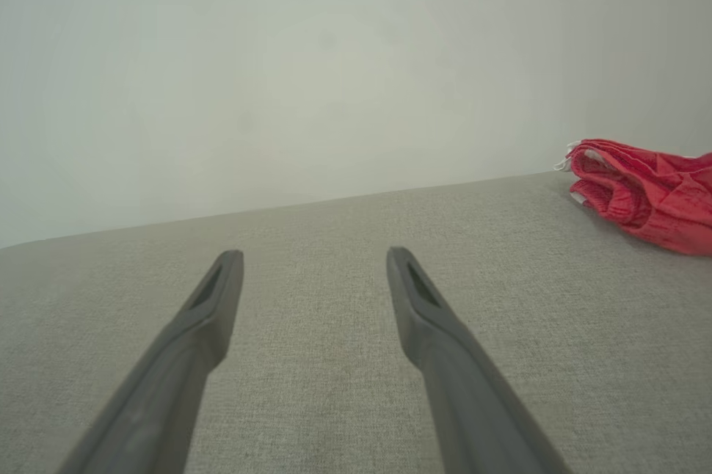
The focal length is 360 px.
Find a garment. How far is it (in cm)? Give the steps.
Position in the image: (681, 201)
Edge pixels: (673, 249), (682, 157)
Apparent span = √((682 - 673)² + (249 - 157)²) = 92 px
Actual span ≈ 6.7 cm
Depth = focal length × actual span / apparent span = 360 × 6.7 / 92 = 26.2 cm
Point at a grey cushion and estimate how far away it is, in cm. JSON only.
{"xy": [636, 334], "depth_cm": 20.7}
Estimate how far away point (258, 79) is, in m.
0.566
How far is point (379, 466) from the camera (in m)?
0.173
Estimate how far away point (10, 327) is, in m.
0.317
